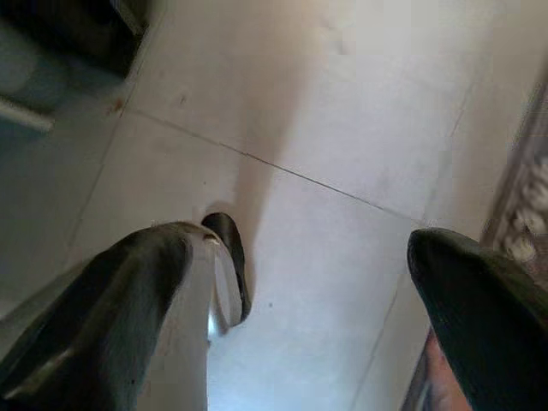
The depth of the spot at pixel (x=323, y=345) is 664 mm.
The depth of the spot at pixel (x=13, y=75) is 508 mm.
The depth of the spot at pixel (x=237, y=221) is 650 mm.
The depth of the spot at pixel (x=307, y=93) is 641 mm.
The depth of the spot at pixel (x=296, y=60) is 636 mm.
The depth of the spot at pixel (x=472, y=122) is 674 mm.
